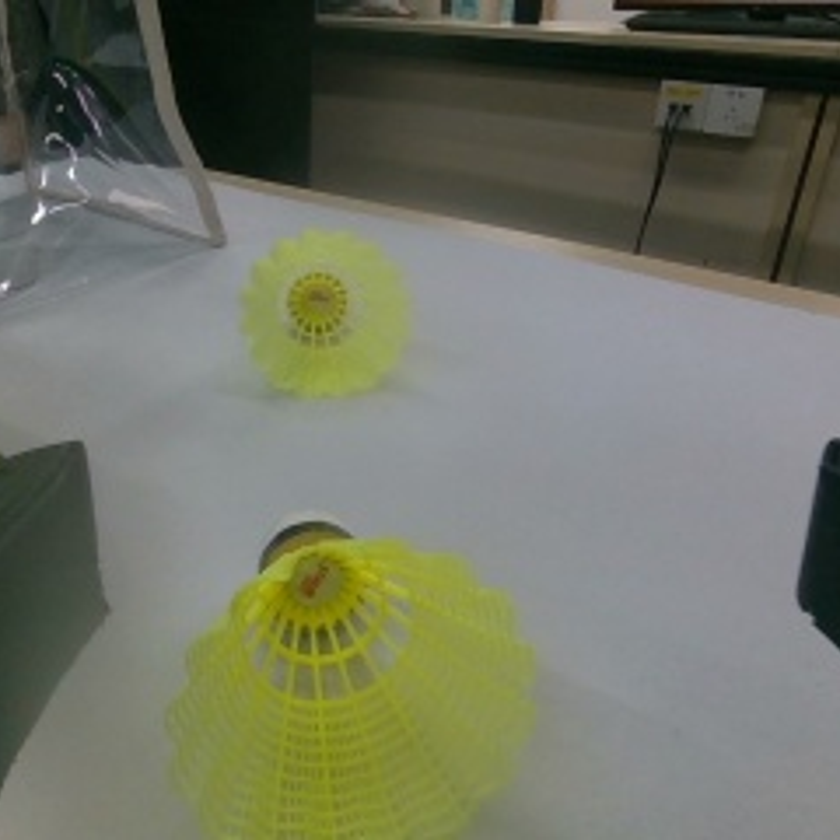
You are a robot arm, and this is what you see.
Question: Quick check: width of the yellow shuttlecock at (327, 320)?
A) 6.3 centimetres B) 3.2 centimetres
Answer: A)

